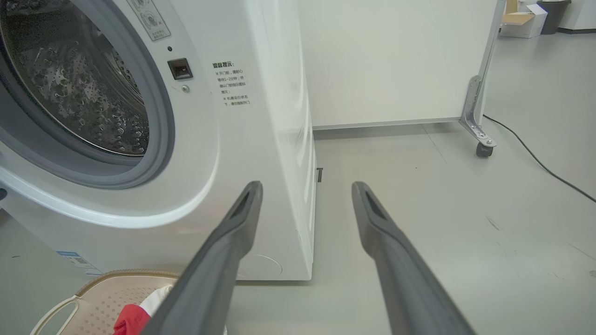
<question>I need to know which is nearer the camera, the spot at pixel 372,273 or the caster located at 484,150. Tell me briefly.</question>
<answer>Pretty sure it's the spot at pixel 372,273.</answer>
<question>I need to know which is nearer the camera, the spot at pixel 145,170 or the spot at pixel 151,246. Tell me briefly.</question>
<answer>Pretty sure it's the spot at pixel 145,170.</answer>
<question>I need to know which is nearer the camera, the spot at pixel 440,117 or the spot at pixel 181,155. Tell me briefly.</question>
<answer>Pretty sure it's the spot at pixel 181,155.</answer>
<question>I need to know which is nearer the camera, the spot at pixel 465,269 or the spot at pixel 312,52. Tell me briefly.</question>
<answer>Pretty sure it's the spot at pixel 465,269.</answer>
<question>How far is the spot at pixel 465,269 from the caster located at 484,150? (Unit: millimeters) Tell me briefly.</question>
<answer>Roughly 409mm in a straight line.</answer>
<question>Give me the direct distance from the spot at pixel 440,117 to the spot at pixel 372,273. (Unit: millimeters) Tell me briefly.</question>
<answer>It's about 599mm.</answer>
